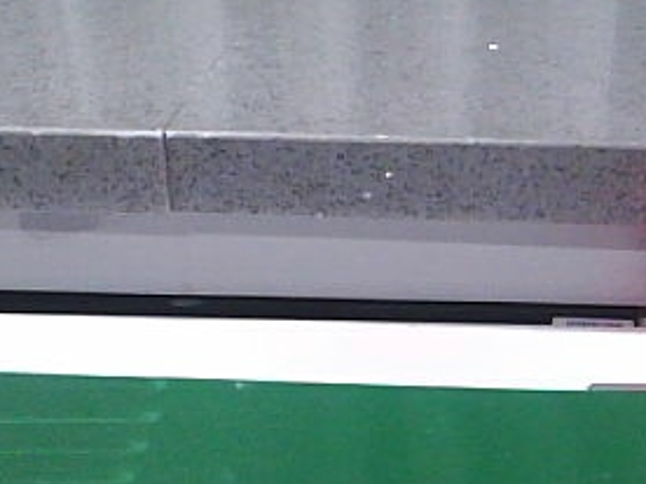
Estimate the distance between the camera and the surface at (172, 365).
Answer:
~51.6 cm.
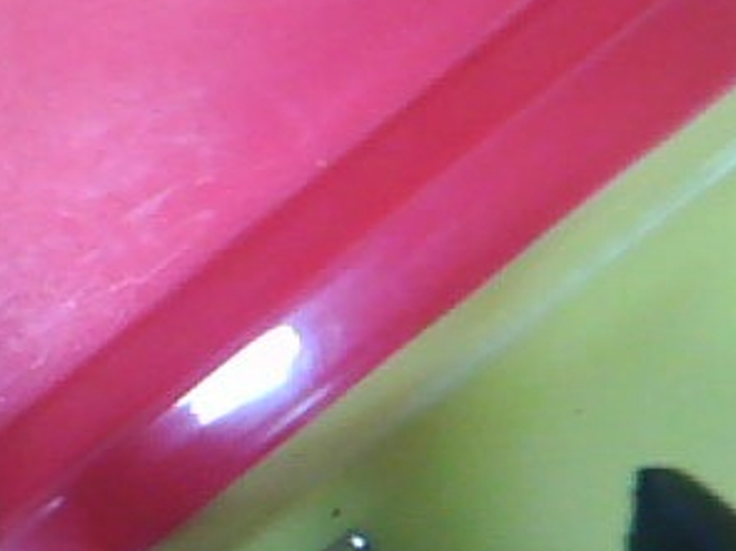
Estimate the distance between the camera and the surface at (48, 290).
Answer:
~17.3 cm.
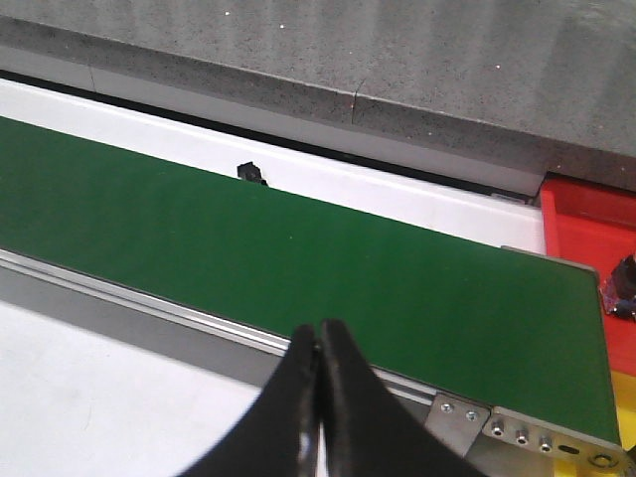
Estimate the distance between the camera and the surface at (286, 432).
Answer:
~7.0 cm.
